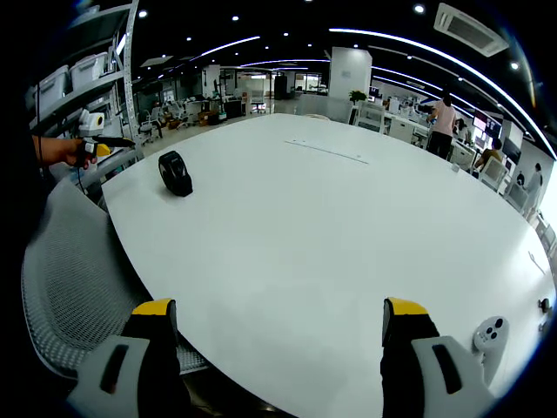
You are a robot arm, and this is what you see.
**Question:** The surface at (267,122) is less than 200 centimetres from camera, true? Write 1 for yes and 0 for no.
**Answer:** 1

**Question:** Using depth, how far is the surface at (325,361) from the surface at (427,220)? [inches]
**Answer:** Roughly 13.7 inches.

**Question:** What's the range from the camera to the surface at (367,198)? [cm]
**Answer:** 35.6 centimetres.

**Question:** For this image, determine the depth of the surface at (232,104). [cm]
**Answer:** Looks like 430.2 centimetres.

